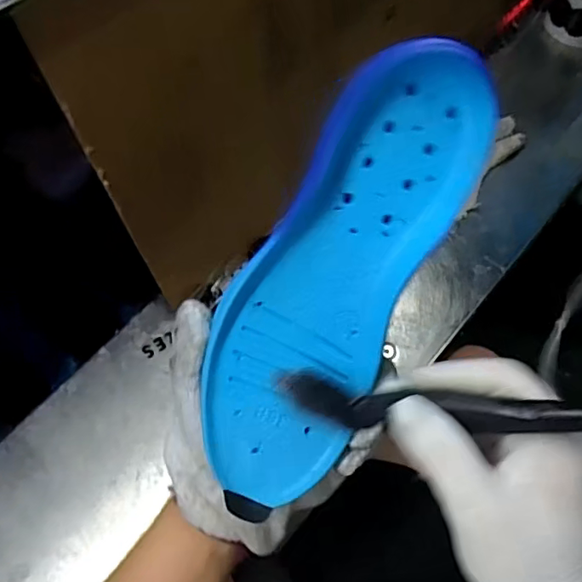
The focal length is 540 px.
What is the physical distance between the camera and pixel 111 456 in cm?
48.4

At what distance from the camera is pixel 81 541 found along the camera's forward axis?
18.09 inches

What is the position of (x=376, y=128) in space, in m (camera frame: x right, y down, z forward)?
(0.044, -0.082, 0.276)

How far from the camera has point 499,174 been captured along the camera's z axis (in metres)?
0.588

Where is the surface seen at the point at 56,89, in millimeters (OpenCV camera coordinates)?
(-125, -108, 290)

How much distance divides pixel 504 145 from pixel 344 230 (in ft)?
1.244

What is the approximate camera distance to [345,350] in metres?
0.307

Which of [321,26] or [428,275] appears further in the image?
[428,275]

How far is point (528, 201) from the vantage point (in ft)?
1.874

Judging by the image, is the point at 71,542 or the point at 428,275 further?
the point at 428,275

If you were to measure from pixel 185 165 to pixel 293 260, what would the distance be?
0.507 ft

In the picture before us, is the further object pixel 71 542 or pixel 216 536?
pixel 71 542

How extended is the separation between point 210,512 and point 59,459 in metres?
0.240

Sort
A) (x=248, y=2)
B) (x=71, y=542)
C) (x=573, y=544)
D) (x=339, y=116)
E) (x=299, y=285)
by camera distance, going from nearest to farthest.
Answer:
(x=573, y=544) → (x=339, y=116) → (x=299, y=285) → (x=248, y=2) → (x=71, y=542)

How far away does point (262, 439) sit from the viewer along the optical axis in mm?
309

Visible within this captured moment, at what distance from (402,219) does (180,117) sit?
176mm

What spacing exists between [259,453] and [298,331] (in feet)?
0.240

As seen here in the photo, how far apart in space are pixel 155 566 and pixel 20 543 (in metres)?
0.220

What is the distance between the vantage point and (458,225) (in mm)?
568

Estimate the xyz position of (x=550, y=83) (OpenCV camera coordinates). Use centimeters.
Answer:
(32.1, -25.7, 67.3)

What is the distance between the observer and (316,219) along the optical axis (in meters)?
0.288

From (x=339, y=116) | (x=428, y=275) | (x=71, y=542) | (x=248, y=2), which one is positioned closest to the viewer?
(x=339, y=116)

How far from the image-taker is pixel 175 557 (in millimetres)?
313
